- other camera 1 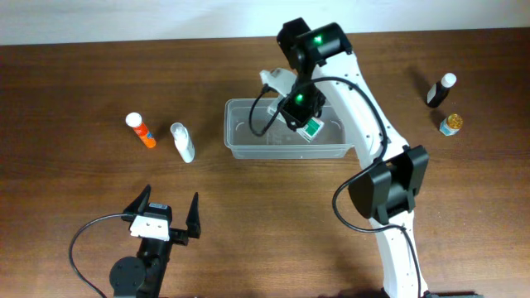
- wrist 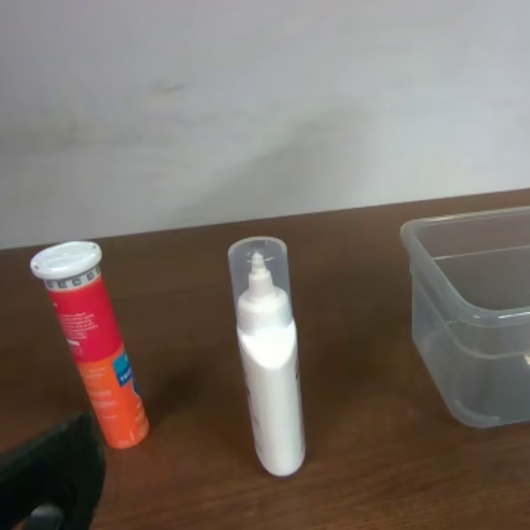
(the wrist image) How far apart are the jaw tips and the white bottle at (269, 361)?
151 mm from the fingertips.
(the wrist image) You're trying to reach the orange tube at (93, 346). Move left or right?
That's left.
